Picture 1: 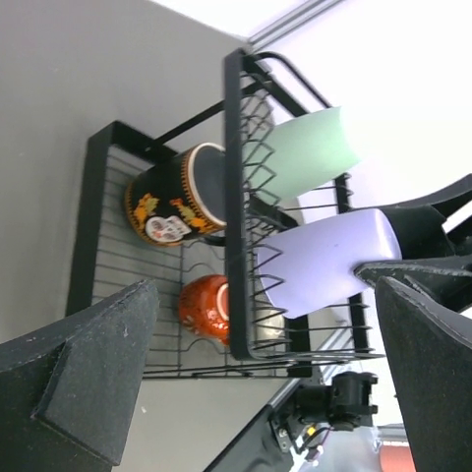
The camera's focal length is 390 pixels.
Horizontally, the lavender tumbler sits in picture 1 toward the right.
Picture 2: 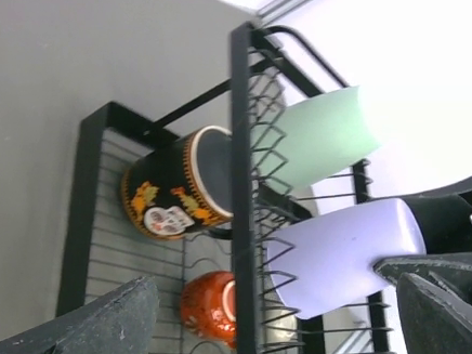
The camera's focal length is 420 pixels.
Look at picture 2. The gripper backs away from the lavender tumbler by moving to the left.
